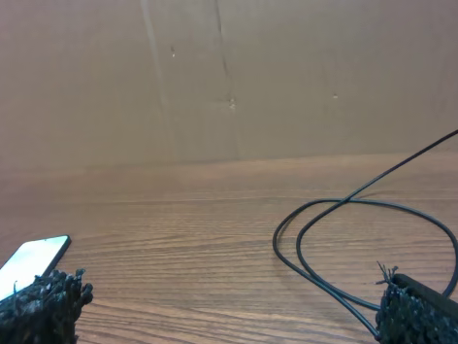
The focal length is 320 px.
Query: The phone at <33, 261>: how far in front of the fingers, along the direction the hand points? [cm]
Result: 26 cm ahead.
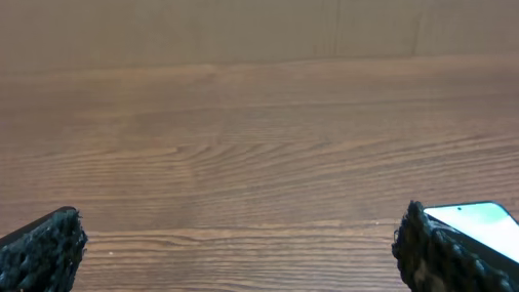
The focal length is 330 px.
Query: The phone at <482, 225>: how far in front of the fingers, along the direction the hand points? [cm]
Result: 13 cm ahead.
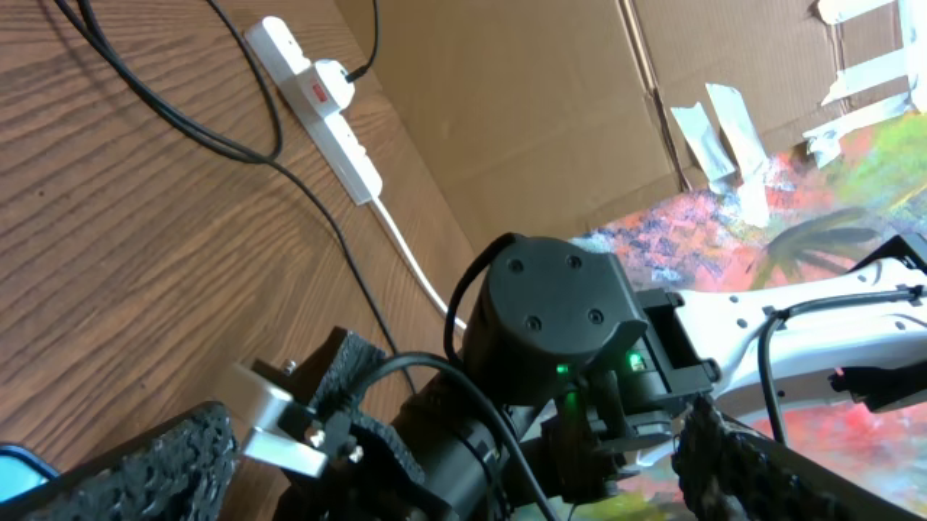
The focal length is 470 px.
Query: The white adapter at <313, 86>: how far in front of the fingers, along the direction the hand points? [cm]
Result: 41 cm ahead.
